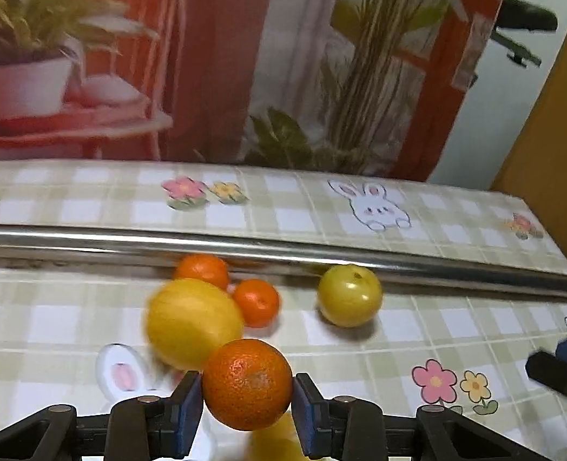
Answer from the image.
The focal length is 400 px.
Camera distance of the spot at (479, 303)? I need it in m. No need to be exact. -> Close to 0.36 m.
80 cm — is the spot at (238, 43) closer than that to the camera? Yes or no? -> yes
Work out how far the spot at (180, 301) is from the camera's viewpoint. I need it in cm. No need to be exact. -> Its depth is about 22 cm.
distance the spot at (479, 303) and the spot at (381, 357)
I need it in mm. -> Roughly 141 mm in a straight line.
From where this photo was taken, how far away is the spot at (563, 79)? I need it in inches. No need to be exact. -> 19 in.
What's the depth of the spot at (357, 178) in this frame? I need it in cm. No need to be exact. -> It's 50 cm away.
